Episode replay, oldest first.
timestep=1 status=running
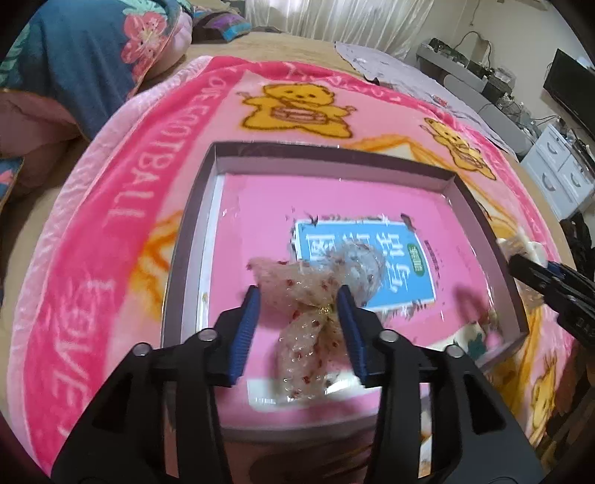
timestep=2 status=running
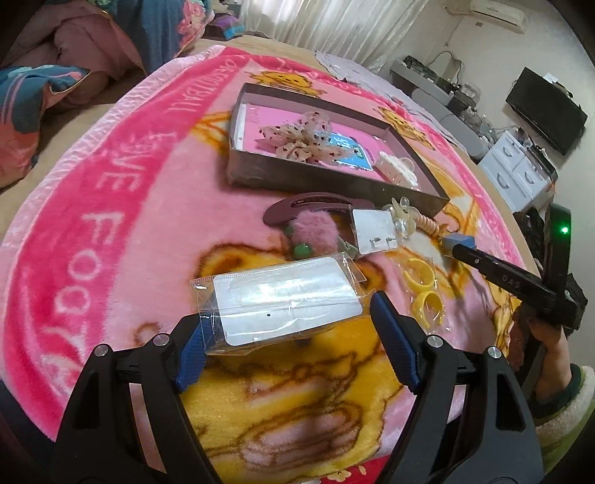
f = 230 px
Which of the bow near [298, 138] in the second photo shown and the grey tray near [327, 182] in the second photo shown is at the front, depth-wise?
The grey tray, I think.
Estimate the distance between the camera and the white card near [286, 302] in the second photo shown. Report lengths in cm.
The camera is 10.1 cm from the white card near [286, 302] in the second photo shown.
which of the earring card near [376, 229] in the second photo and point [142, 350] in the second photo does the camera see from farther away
The earring card near [376, 229] in the second photo sits farther back.
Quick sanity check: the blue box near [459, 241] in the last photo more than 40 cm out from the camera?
no
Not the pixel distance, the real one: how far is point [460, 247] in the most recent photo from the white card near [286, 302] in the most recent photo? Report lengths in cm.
23.3 cm or so.
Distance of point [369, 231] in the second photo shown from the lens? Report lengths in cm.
Somewhere near 20.2 cm.
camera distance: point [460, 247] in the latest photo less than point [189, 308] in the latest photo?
no
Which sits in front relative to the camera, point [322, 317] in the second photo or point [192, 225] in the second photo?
The nearer one is point [322, 317] in the second photo.
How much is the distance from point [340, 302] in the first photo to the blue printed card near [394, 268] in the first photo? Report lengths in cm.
About 10.0 cm, straight-line.
